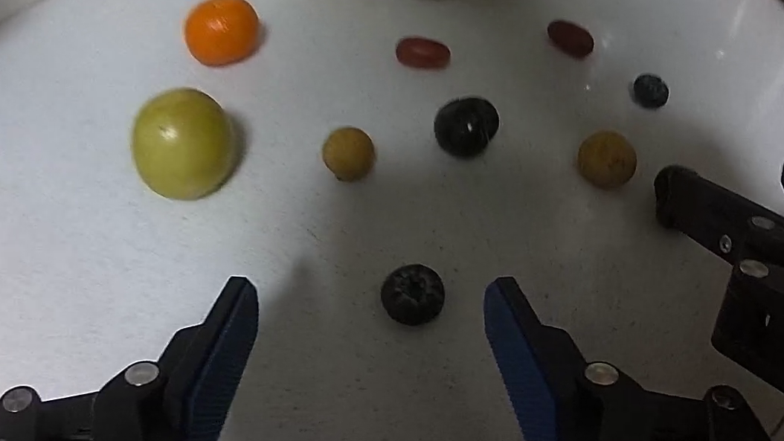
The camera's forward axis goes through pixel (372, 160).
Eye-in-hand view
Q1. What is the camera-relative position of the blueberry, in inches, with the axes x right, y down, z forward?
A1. (0.6, 1.7, 6.0)

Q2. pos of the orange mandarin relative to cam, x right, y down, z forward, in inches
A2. (-3.3, -3.1, 9.5)

